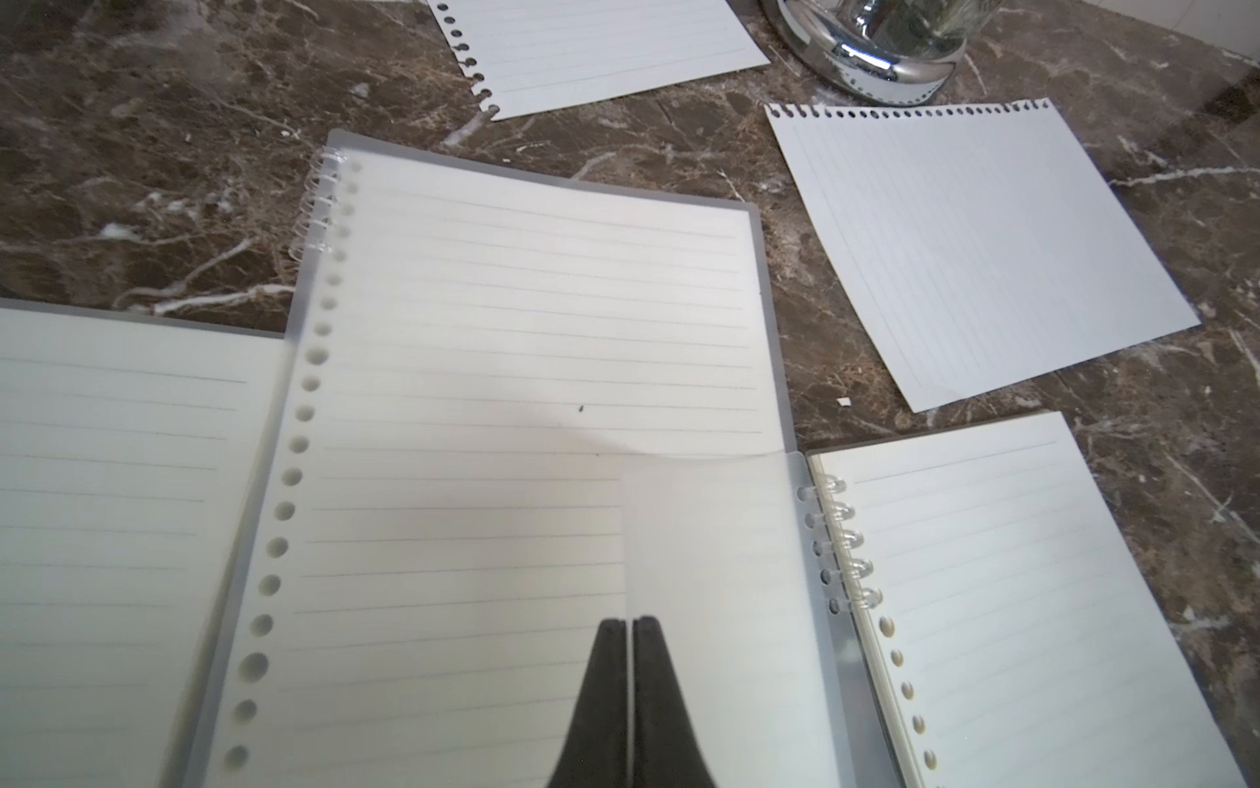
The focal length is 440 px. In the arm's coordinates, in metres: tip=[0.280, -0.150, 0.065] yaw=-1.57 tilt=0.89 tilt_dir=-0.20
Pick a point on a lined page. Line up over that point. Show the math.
Lined page: pixel (133, 414)
Spot straight below the gripper: (588, 625)
Error right in the picture ≈ -0.141 m
Error up in the picture ≈ 0.057 m
Picture right, in the arm's axes = (cos(yaw), sin(yaw)) = (cos(-1.57), sin(-1.57)) = (0.001, -1.000)
Picture up, in the arm's axes = (-sin(yaw), cos(yaw)) = (1.000, 0.001)
Move = error right * picture right + error up * picture up = -0.141 * (0.001, -1.000) + 0.057 * (1.000, 0.001) = (0.057, 0.141) m
Target = tip + move = (0.280, -0.150) + (0.057, 0.141) = (0.337, -0.009) m
Distance to move = sqrt(0.057^2 + 0.141^2) = 0.152 m
Lined up before the move (within 0.02 m)? 0.152 >= 0.02, so no
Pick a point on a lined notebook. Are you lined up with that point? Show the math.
Lined notebook: pixel (548, 56)
Spot straight below the gripper: (588, 625)
Error right in the picture ≈ -0.028 m
Error up in the picture ≈ 0.251 m
Picture right, in the arm's axes = (cos(yaw), sin(yaw)) = (cos(-1.57), sin(-1.57)) = (0.001, -1.000)
Picture up, in the arm's axes = (-sin(yaw), cos(yaw)) = (1.000, 0.001)
Move = error right * picture right + error up * picture up = -0.028 * (0.001, -1.000) + 0.251 * (1.000, 0.001) = (0.251, 0.028) m
Target = tip + move = (0.280, -0.150) + (0.251, 0.028) = (0.531, -0.122) m
Distance to move = sqrt(0.251^2 + 0.028^2) = 0.253 m
Lined up (within 0.02 m)? 0.253 >= 0.02, so no
